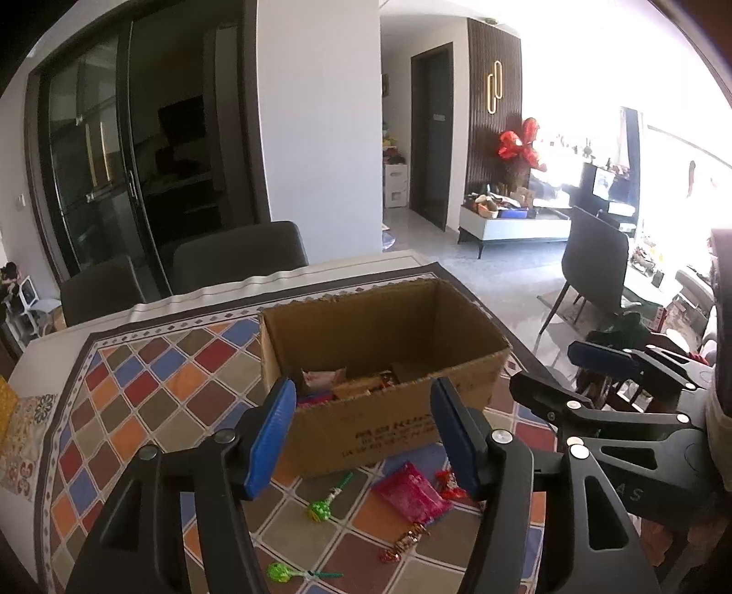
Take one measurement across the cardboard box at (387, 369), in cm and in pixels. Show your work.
Real size ≈ 19.4 cm
Endpoints: (370, 289), (405, 450)
Size in the image = √((405 − 370)² + (450 − 289)²) = 165 px
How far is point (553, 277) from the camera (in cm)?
212.7
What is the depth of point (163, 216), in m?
2.610
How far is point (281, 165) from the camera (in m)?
1.180
